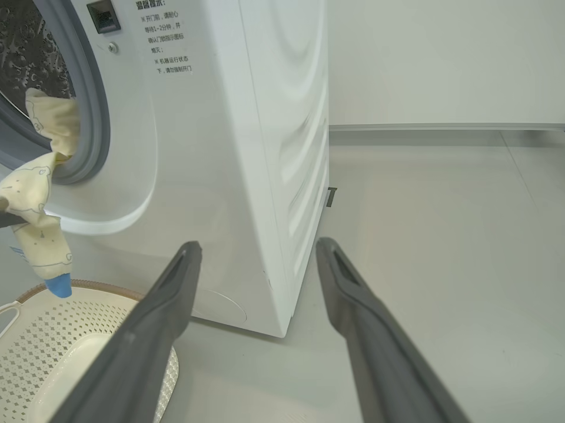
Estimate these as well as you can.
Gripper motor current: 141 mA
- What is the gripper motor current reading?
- 141 mA
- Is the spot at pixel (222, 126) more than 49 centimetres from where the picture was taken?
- nope
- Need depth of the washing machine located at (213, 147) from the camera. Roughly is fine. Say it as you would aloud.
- twenty-four centimetres
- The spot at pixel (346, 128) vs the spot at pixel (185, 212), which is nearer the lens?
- the spot at pixel (185, 212)
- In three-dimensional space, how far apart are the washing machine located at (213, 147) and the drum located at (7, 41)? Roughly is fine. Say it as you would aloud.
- forty-seven centimetres
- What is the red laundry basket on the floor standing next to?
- The basket is off-white, not red; it's by the washing machine.
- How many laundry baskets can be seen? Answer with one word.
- One
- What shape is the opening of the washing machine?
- Round
